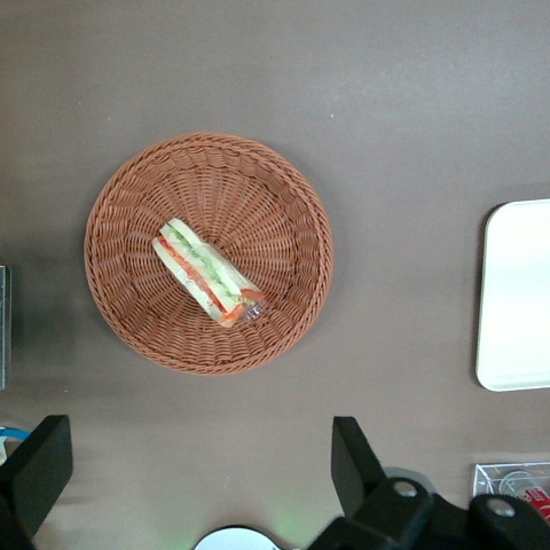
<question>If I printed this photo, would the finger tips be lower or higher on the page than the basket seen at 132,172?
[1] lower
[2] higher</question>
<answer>1</answer>
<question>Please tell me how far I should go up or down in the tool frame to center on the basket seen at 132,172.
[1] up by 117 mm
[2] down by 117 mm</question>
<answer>1</answer>
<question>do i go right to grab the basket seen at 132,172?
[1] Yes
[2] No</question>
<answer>2</answer>
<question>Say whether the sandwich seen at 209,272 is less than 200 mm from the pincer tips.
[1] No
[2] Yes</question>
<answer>1</answer>
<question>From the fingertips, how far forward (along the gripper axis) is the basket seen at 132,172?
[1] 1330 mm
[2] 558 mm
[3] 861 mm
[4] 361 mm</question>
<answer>4</answer>
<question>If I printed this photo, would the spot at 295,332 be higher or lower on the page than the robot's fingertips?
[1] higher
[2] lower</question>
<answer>1</answer>
